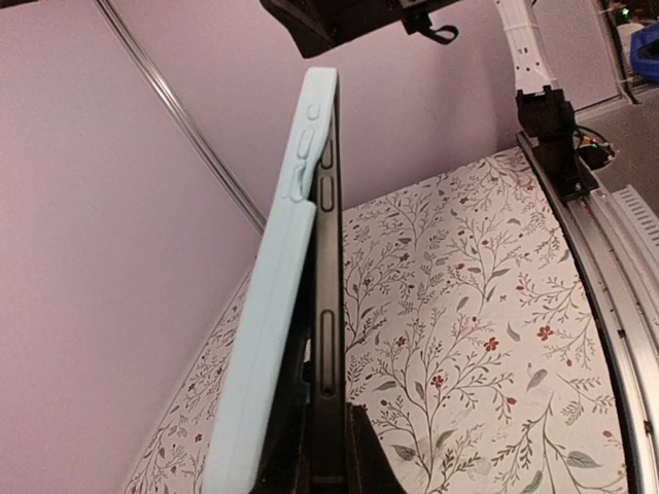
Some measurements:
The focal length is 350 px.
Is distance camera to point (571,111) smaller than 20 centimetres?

no

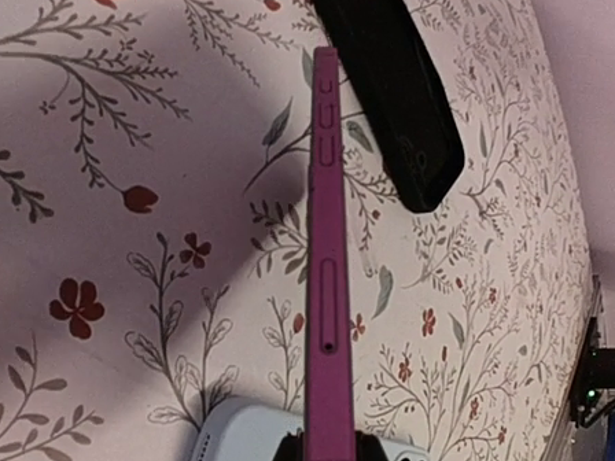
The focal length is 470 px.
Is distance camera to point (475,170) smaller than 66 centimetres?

yes

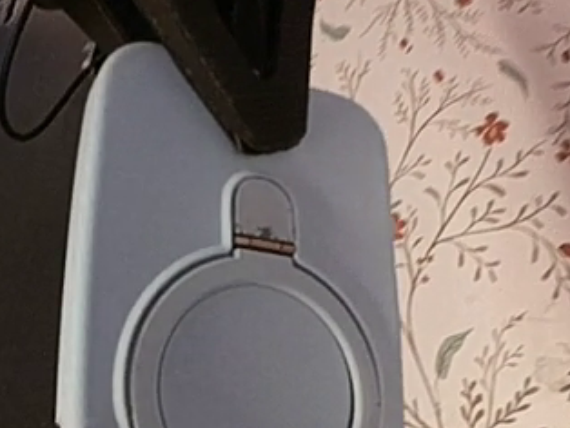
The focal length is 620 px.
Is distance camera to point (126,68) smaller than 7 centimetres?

no

